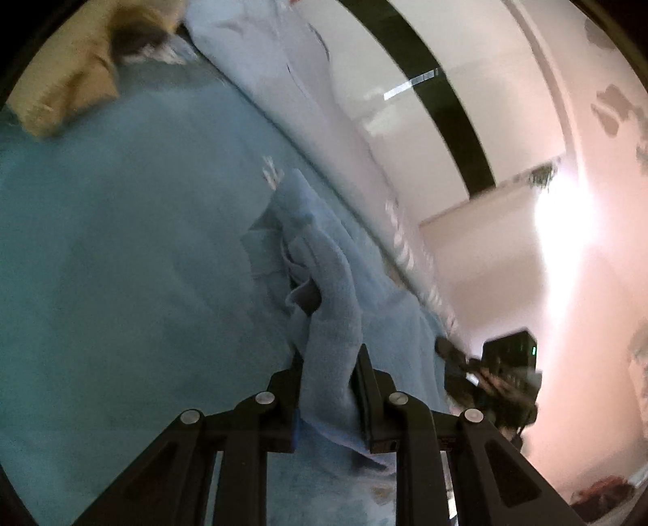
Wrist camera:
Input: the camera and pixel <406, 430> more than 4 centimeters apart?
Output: yes
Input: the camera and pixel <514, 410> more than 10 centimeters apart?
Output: yes
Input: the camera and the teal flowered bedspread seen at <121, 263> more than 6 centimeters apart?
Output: yes
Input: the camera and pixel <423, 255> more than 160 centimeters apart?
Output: no
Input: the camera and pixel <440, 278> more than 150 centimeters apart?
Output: no
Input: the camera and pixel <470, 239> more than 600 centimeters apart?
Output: no
